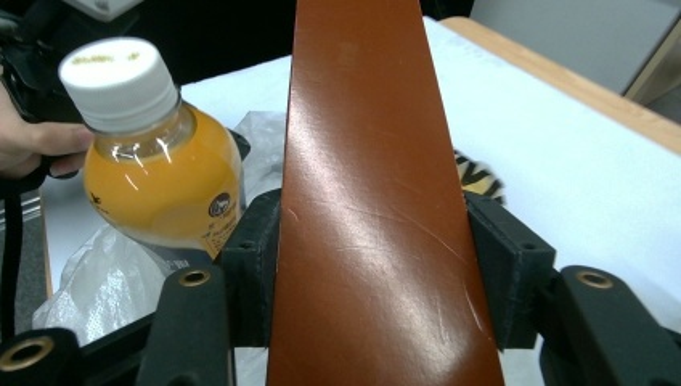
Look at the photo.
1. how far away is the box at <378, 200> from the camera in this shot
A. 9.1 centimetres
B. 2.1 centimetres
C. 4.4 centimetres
A
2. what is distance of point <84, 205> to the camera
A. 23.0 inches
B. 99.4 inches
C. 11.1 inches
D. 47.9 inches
C
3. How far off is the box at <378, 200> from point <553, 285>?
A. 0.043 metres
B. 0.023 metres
A
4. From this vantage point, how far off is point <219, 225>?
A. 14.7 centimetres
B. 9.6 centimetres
A
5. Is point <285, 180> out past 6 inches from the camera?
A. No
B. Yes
A
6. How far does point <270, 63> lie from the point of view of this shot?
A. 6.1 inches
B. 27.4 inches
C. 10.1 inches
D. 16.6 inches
D
